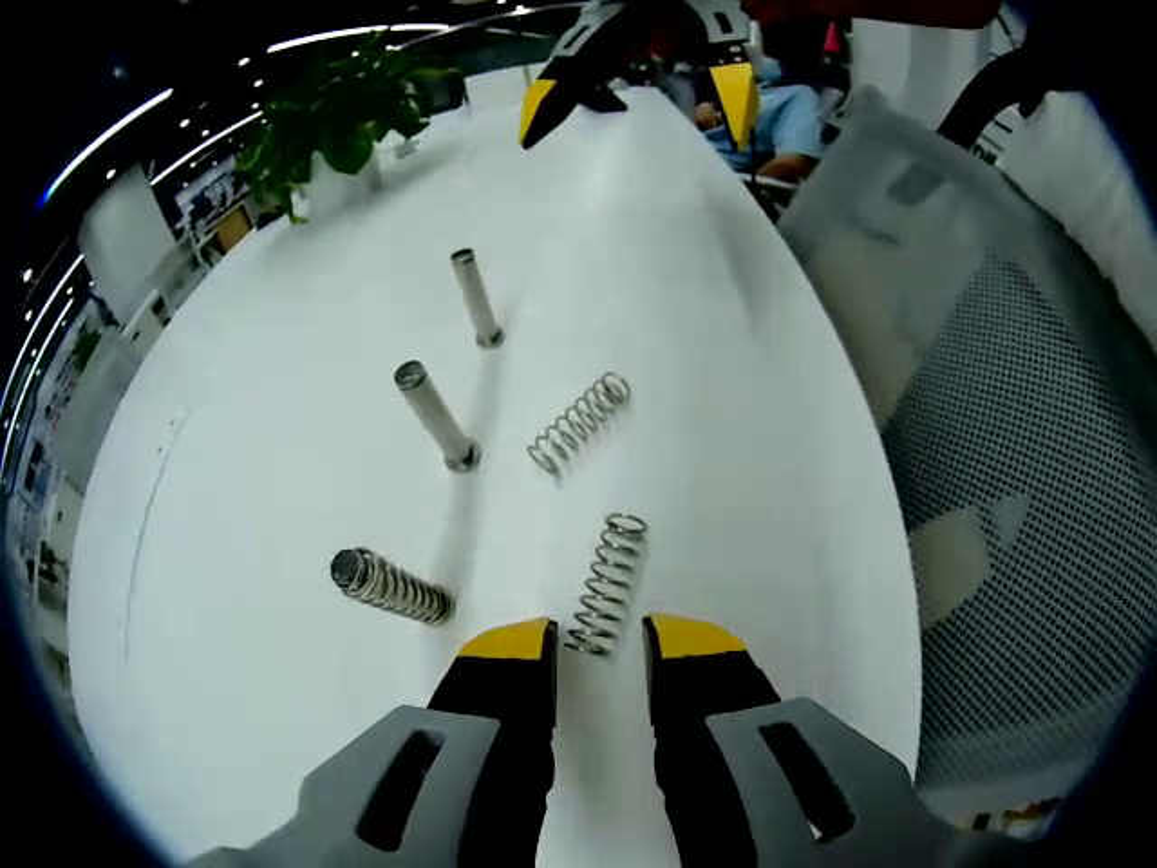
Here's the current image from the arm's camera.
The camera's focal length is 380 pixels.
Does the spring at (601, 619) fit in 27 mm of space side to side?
yep
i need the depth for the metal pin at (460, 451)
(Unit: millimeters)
161 mm
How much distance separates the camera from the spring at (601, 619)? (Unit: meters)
0.130 m
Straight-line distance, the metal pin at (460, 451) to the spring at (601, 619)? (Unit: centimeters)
9.2 cm
